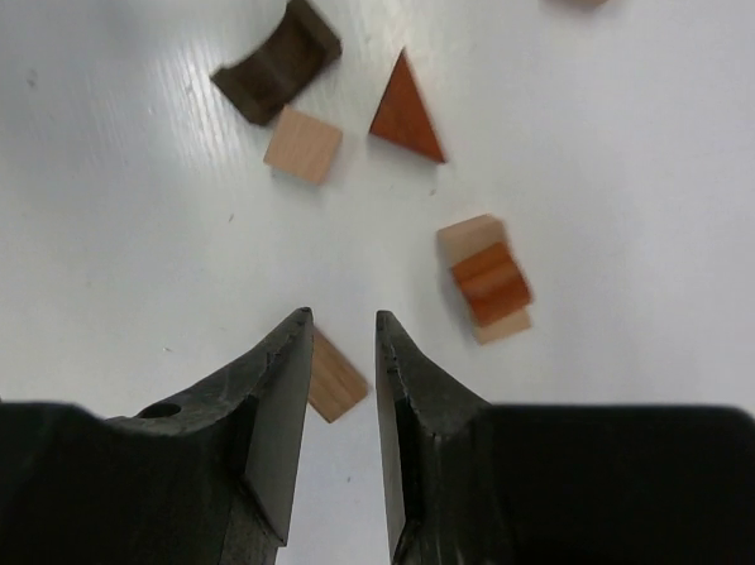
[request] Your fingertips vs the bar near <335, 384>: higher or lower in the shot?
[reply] The fingertips are higher in the shot.
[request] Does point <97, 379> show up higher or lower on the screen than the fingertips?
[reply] In the photo, point <97, 379> appears lower than the fingertips.
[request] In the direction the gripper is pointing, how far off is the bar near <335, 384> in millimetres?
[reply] Close to 45mm.
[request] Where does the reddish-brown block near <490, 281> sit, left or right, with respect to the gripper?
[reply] For the reddish-brown block near <490, 281>, it's right.
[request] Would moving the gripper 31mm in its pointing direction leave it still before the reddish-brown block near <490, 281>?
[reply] Yep.
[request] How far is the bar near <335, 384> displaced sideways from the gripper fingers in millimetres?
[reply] It comes to 9mm left.
